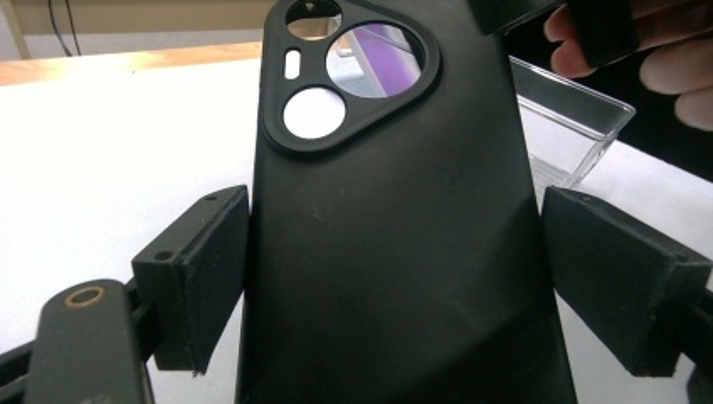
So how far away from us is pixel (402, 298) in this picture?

8.3 cm.

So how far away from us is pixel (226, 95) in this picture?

33.0 cm.

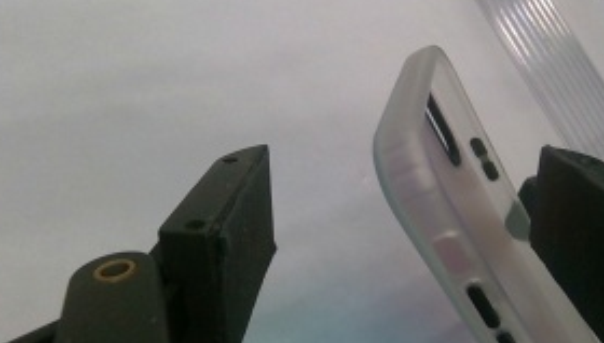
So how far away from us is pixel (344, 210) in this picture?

21.2 cm.

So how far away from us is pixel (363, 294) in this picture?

20.0 cm.

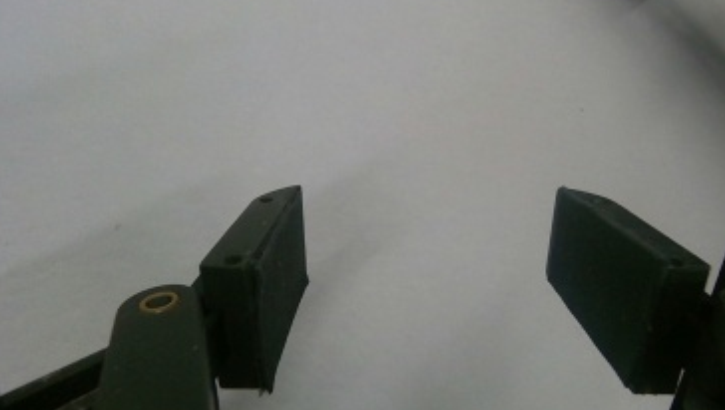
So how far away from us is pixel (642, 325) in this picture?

7.0 cm.

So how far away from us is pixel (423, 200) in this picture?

17.5 cm.

